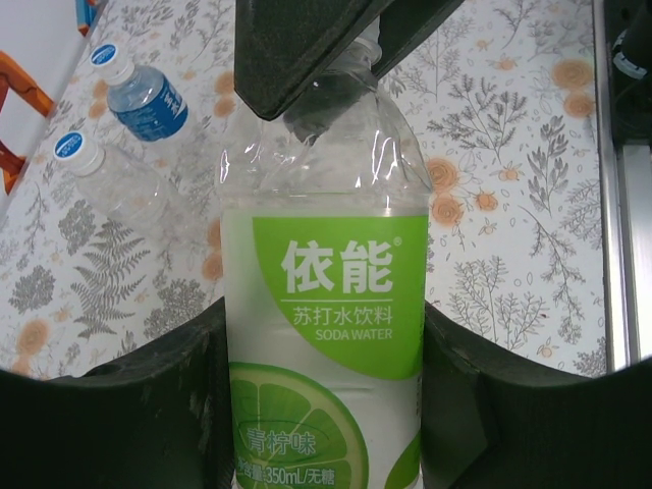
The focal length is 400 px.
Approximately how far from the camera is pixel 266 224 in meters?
0.094

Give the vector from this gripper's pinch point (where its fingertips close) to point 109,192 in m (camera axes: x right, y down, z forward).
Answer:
(-0.186, -0.065, 0.196)

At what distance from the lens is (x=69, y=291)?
464mm

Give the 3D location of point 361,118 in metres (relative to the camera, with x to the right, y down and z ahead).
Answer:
(0.010, -0.032, 0.100)

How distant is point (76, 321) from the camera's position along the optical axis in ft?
1.467

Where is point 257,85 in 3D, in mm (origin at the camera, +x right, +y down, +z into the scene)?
(-15, -38, 95)

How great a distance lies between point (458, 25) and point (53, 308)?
584 mm

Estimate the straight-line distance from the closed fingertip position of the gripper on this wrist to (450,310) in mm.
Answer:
245

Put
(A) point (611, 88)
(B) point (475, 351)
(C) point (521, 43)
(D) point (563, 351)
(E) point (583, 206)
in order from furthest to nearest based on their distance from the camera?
(C) point (521, 43) → (A) point (611, 88) → (E) point (583, 206) → (D) point (563, 351) → (B) point (475, 351)

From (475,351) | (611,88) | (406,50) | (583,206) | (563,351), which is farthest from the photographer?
(611,88)

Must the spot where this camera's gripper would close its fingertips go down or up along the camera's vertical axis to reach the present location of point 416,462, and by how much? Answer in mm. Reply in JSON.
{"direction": "down", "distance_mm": 38}

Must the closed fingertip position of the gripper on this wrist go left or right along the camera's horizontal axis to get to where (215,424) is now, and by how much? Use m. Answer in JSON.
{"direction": "left", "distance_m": 0.028}

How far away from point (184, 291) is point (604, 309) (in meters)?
0.398

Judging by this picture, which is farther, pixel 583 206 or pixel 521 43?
pixel 521 43

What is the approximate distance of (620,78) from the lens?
0.392m

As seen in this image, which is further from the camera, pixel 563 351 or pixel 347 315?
pixel 563 351

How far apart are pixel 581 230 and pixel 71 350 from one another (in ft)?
1.749

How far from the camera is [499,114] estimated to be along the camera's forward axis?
1.378 feet

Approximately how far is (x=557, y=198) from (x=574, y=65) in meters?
0.161

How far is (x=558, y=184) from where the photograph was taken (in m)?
0.380

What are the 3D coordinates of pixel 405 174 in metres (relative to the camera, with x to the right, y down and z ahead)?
(0.021, -0.017, 0.098)

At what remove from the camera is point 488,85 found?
43.6 cm

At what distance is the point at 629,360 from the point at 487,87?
29.8 centimetres

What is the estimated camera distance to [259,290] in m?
0.095

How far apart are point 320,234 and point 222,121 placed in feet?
1.502

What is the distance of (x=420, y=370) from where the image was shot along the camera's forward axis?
10.1 cm
